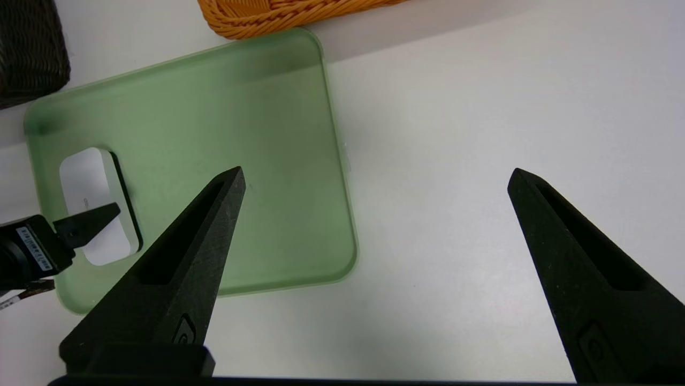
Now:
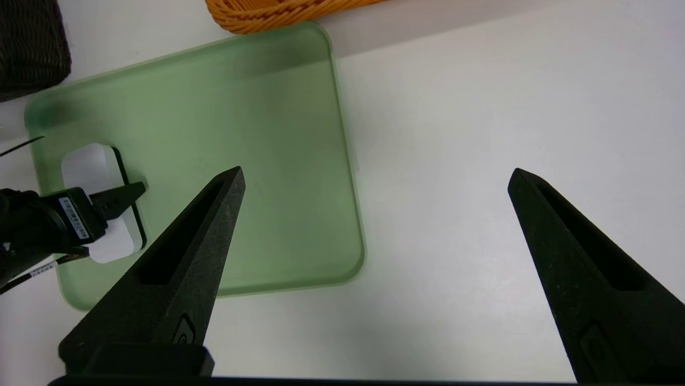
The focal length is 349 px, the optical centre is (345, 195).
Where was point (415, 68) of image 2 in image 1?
[404, 72]
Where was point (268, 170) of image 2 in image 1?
[262, 173]
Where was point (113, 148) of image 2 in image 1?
[111, 152]
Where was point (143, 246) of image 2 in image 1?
[140, 248]
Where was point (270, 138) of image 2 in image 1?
[264, 141]
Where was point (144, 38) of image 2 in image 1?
[142, 46]
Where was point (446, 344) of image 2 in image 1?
[438, 343]
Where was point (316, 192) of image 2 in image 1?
[308, 194]
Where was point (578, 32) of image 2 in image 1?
[560, 36]
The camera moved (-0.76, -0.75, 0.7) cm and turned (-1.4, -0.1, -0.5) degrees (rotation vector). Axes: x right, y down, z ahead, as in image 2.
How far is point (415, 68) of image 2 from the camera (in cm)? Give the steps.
In image 1: (404, 72)
Lens distortion: small
Without the rotation = (404, 72) rotated by (1.4, 0.1, 0.5) degrees = (406, 63)
Disparity in x = 406 - 415 = -9 px, too small to triangulate
Depth ≈ 33.9 cm
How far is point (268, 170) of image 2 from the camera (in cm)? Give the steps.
In image 1: (262, 173)
Lens distortion: small
Without the rotation = (262, 173) rotated by (1.4, 0.1, 0.5) degrees = (263, 164)
Disparity in y = 164 - 170 = -6 px, too small to triangulate
Depth ≈ 37.1 cm
